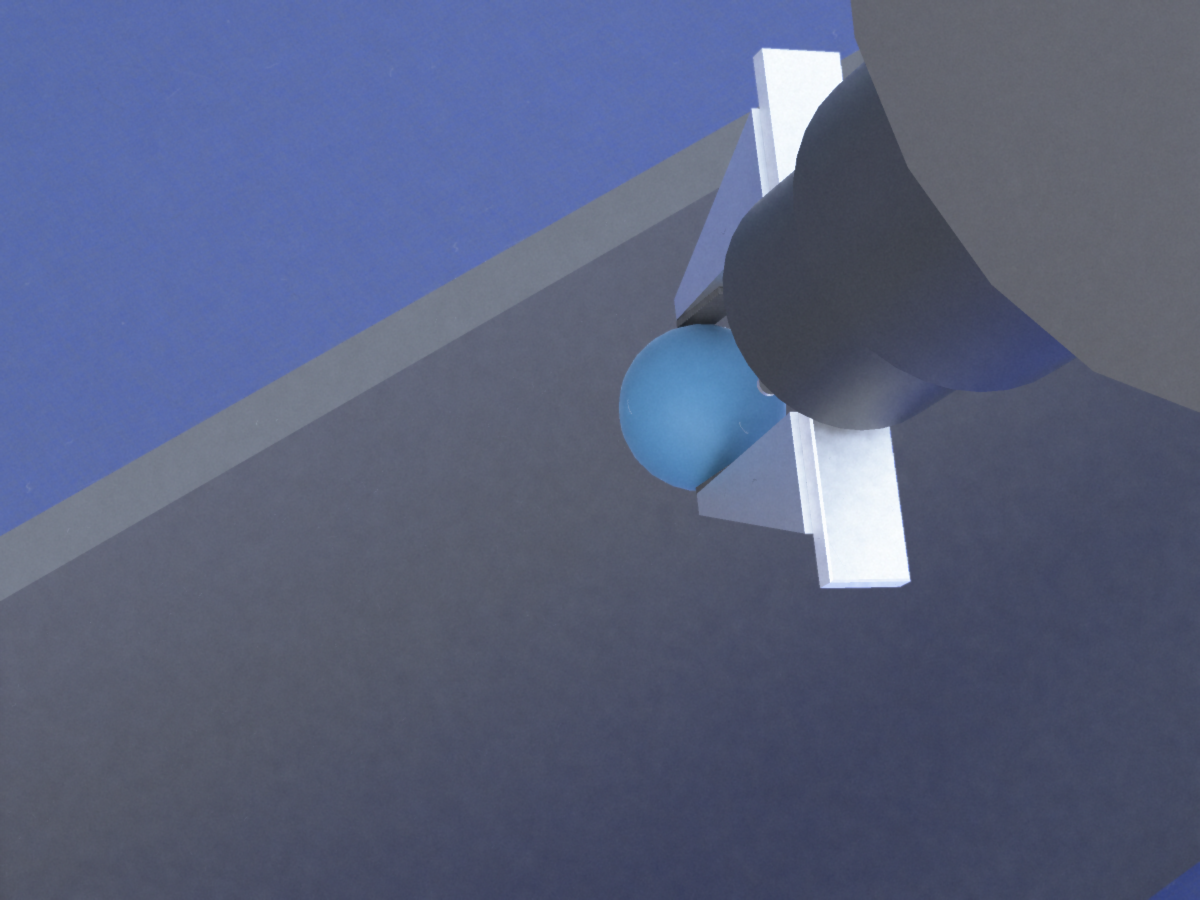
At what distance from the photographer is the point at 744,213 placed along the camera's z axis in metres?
0.673

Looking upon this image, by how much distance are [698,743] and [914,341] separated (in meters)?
0.638

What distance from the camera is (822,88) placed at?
0.668 meters

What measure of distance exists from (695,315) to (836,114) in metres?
0.140

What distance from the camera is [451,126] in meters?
2.075

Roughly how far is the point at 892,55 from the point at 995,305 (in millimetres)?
72

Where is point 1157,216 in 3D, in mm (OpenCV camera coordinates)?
(85, -36, 461)

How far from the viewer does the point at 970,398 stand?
1.154m

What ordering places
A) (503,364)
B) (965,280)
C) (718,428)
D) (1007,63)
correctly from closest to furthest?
(1007,63) → (965,280) → (718,428) → (503,364)

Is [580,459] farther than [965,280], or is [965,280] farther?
[580,459]

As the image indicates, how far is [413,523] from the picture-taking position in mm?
964

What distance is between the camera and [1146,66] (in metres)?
0.444

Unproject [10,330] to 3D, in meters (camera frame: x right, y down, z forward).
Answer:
(-0.385, -0.078, 1.967)

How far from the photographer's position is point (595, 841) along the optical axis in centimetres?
119.9

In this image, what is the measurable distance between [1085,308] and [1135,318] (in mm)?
12

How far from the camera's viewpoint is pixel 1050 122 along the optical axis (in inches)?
18.55

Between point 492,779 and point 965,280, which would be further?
point 492,779
